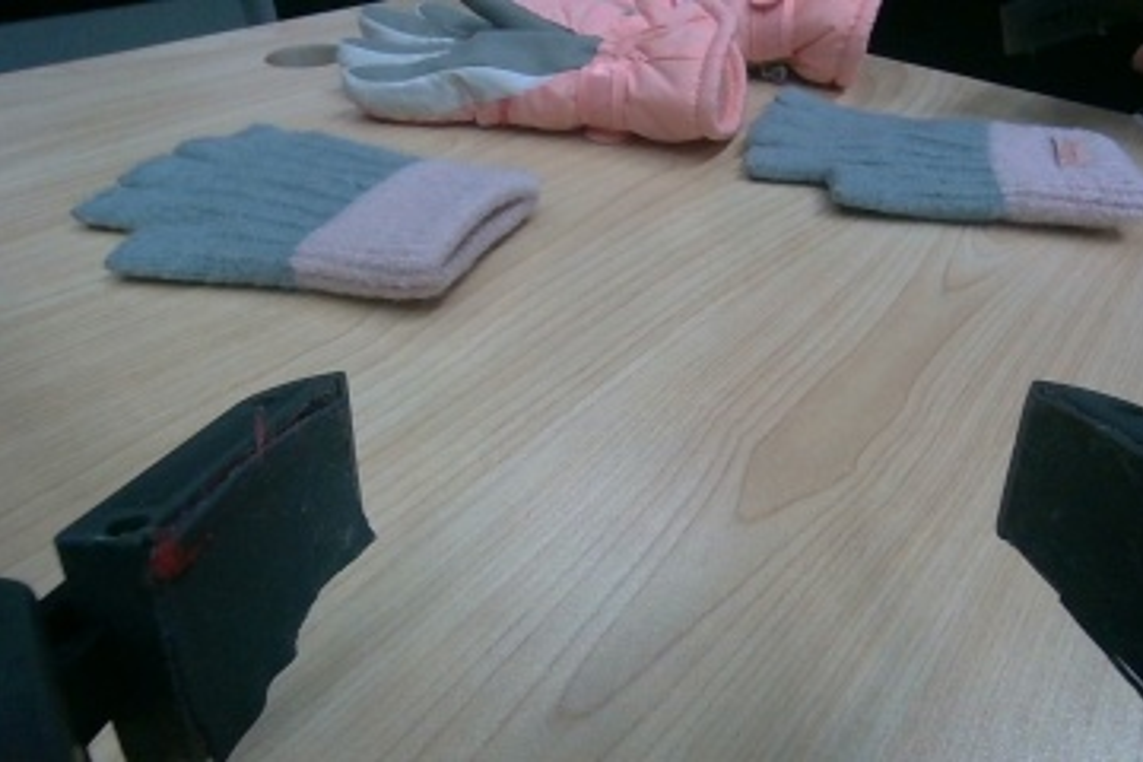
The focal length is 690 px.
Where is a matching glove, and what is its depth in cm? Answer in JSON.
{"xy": [623, 68], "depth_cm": 29.7}
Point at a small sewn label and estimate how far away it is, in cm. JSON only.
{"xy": [1071, 150], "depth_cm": 28.3}
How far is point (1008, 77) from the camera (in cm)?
43.2
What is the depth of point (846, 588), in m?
0.14
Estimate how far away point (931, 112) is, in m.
0.37
